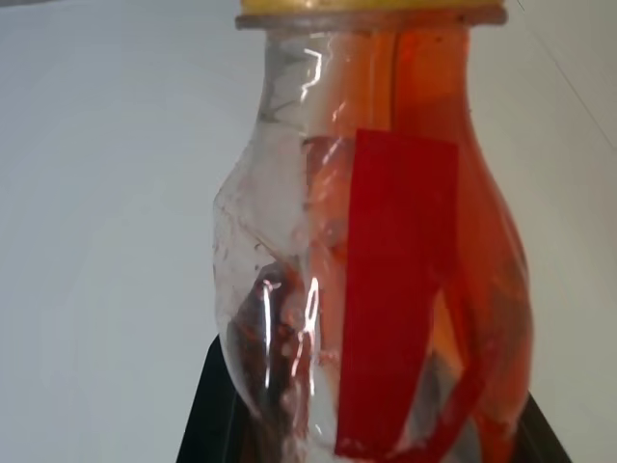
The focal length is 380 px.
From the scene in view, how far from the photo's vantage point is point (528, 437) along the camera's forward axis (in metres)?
0.064

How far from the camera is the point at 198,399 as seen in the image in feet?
0.216

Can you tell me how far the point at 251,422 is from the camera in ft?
0.204

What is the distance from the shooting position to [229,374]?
0.065 meters

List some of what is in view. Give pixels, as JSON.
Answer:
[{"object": "drink", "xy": [481, 251]}, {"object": "red label strip", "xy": [392, 290]}]

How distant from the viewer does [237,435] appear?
2.38 inches

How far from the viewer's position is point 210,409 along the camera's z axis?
6.4 centimetres
